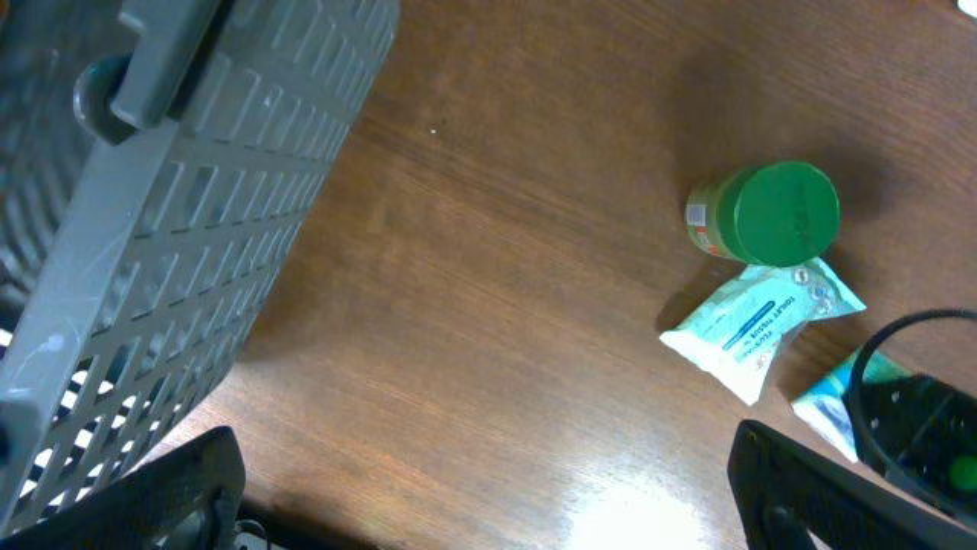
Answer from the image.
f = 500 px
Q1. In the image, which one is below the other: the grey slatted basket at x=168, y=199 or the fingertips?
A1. the fingertips

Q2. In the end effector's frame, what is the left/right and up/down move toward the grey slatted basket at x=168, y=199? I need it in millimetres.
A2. 109 millimetres left, then 22 millimetres up

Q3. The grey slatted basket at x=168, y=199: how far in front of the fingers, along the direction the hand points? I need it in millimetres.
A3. 90 millimetres

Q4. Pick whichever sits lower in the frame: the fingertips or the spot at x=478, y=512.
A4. the spot at x=478, y=512

